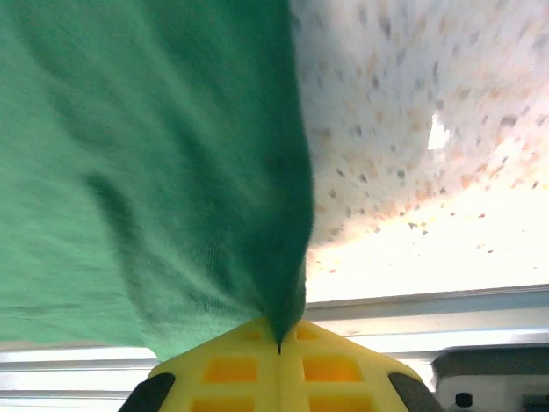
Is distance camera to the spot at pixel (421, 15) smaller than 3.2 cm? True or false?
false

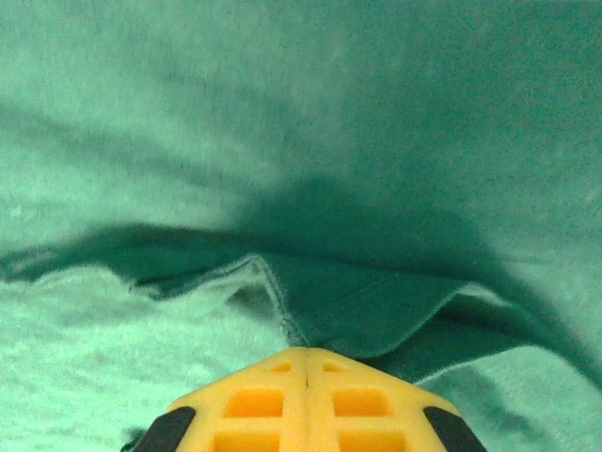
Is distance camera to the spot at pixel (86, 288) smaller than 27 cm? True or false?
true

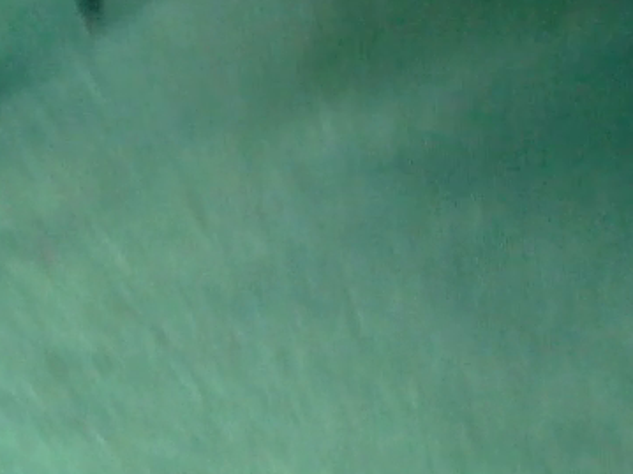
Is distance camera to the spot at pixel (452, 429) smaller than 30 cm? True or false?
true

